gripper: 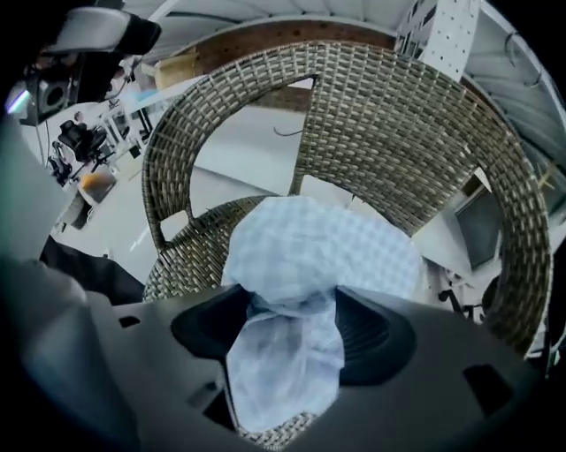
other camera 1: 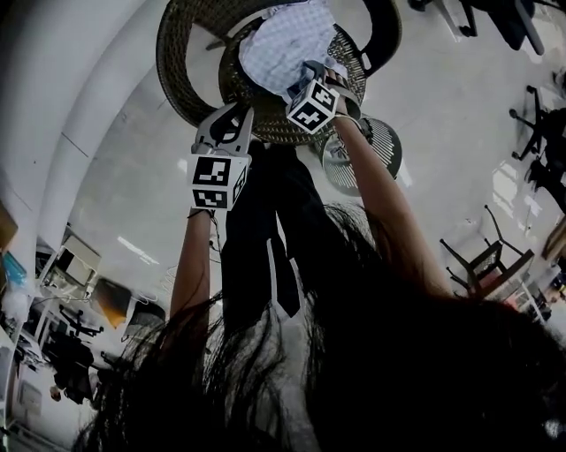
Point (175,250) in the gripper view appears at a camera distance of 18 centimeters.
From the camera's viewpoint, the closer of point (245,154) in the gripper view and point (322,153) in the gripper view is point (322,153) in the gripper view.
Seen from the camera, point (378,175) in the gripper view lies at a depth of 19 centimeters.
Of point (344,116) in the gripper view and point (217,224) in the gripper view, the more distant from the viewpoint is point (217,224) in the gripper view.
